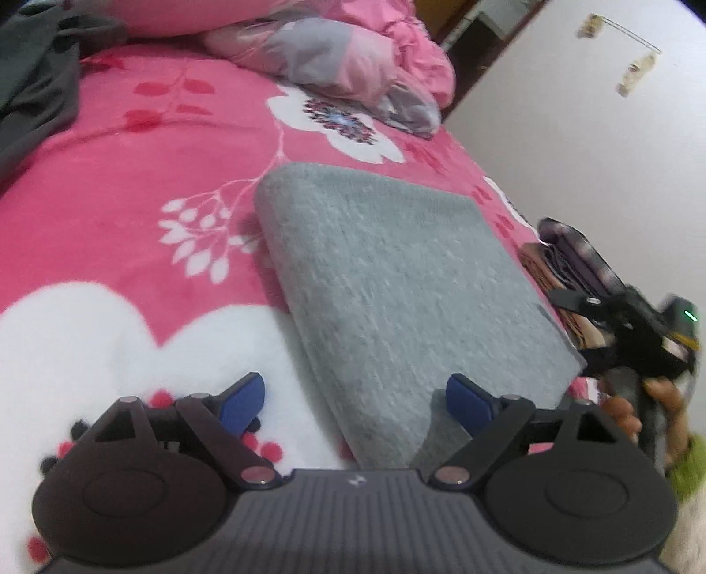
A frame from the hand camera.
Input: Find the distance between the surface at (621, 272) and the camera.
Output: About 101.9 centimeters from the camera.
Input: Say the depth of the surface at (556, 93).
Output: About 116.2 centimeters.
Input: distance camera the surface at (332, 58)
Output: 42.1 centimeters from the camera.
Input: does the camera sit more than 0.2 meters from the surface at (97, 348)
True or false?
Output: false
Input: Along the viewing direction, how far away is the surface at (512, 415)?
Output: 8.7 centimeters.
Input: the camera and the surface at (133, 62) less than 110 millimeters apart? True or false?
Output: false
